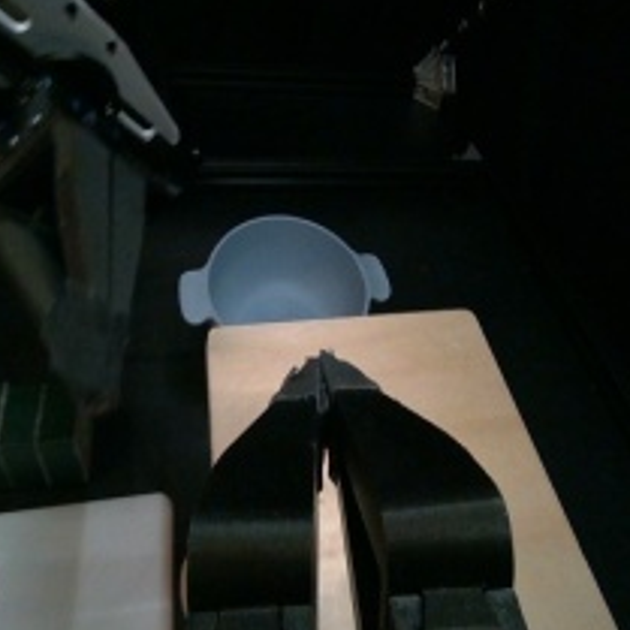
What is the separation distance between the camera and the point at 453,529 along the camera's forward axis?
2.87 inches

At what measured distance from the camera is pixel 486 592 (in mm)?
73

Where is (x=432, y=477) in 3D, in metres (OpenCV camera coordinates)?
(0.020, 0.021, 0.081)

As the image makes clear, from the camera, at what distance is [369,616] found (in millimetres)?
103

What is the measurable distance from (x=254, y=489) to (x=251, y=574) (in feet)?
0.036

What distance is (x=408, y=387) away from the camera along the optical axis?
0.240 meters

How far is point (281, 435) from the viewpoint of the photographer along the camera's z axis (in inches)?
3.74

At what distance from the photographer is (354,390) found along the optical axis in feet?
0.368

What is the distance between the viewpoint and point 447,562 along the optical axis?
7.2 centimetres

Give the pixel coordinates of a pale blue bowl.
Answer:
[290,272]

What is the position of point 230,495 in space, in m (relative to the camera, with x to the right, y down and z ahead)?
(-0.014, 0.022, 0.078)

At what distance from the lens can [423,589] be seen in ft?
0.237

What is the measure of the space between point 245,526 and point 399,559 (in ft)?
0.078

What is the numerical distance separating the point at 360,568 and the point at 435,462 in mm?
36
